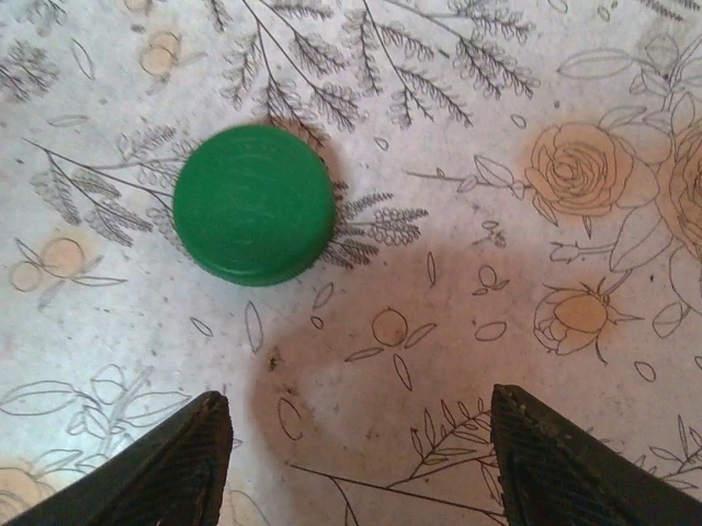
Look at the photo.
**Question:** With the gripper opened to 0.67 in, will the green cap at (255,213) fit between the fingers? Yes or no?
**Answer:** No

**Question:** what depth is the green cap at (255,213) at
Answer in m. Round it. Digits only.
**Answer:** 0.10

